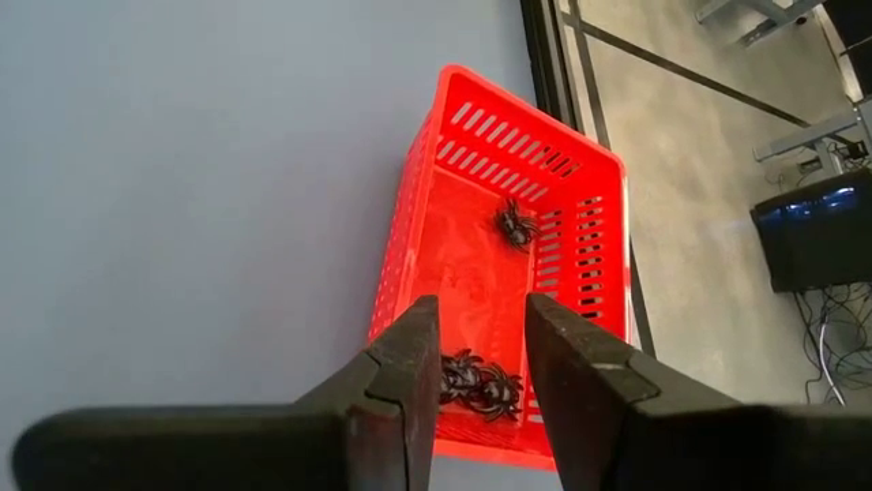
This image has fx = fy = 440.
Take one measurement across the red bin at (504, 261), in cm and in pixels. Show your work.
Actual size ≈ 15.1 cm
Opposite edges: (472, 459), (542, 112)
Size in pixels = sqrt((542 - 472)^2 + (459 - 112)^2) = 354 px
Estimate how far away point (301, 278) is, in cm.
18.9
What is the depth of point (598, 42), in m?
1.92
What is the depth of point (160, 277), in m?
0.16
